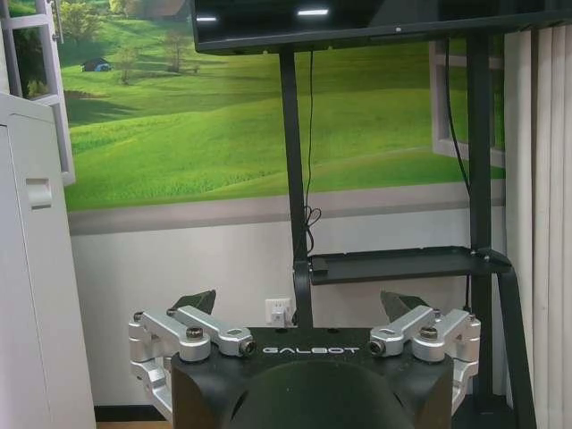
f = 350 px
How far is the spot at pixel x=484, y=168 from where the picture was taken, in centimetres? about 96.1 centimetres
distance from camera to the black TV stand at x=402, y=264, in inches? about 35.8 inches
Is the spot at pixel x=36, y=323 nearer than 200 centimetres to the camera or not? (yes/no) yes
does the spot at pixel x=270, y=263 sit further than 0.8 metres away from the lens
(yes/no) yes
